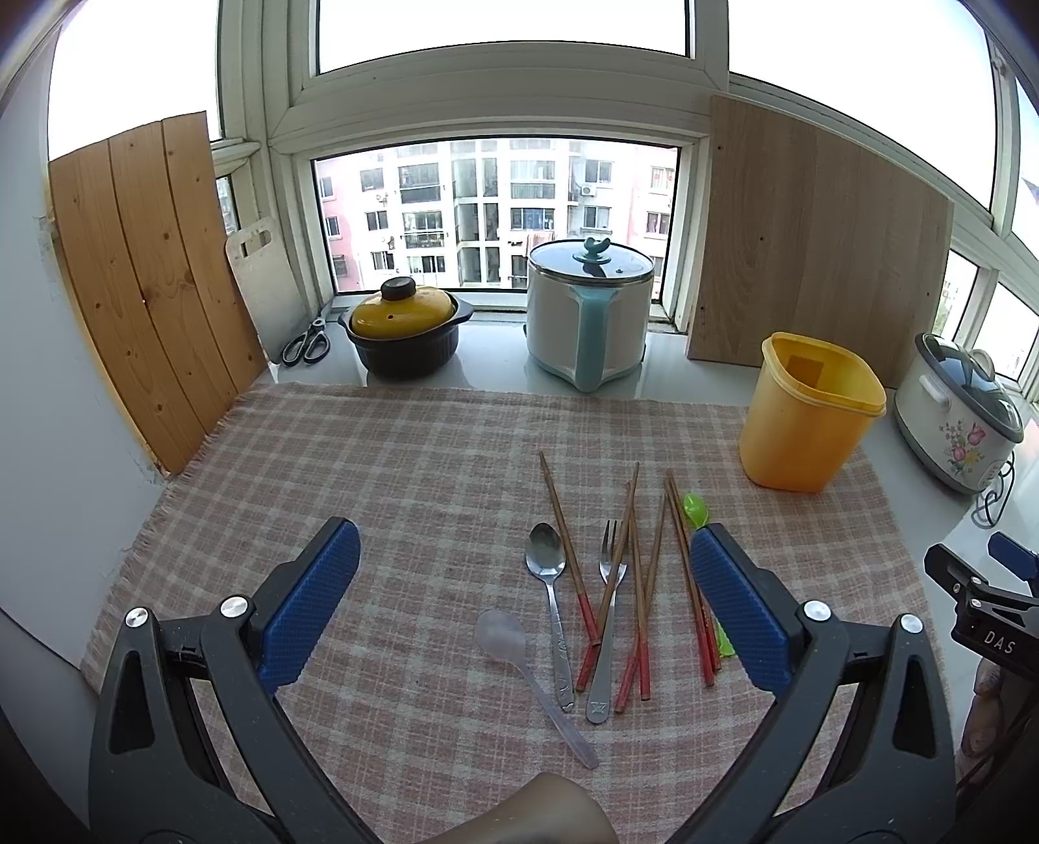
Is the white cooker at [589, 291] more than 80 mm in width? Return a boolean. True
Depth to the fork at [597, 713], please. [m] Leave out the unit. 0.225
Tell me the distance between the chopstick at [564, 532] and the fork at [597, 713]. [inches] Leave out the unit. 6.5
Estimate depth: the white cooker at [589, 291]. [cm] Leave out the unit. 43.1
